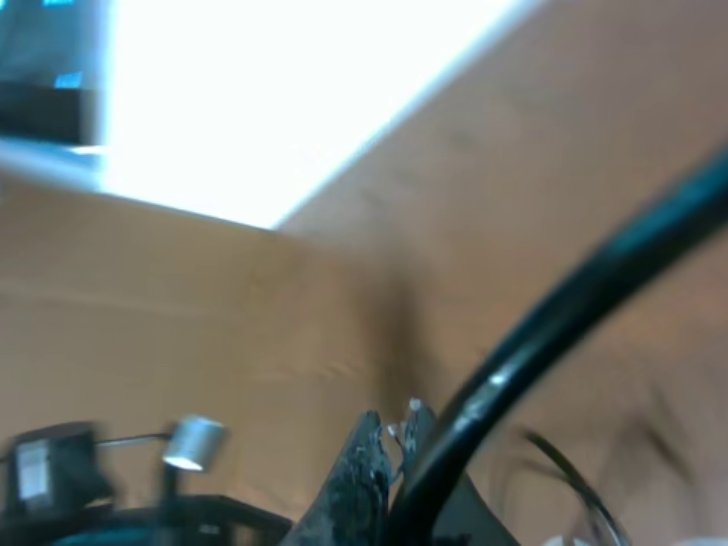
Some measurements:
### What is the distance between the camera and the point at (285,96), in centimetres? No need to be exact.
about 67 centimetres

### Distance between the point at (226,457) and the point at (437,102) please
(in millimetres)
about 856 millimetres

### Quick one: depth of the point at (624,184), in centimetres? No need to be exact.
about 33 centimetres

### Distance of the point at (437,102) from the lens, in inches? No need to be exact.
about 22 inches

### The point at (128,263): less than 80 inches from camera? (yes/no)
yes

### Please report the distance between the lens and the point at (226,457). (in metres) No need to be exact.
about 1.06 metres

